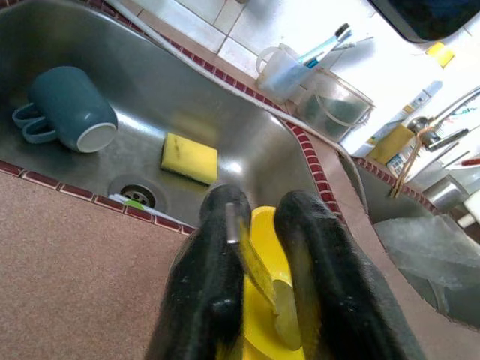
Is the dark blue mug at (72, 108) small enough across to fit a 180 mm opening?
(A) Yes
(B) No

(A)

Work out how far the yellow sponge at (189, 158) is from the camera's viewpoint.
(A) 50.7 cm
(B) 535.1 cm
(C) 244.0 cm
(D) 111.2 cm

(A)

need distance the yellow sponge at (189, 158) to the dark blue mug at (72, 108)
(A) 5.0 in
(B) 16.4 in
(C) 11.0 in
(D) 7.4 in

(D)

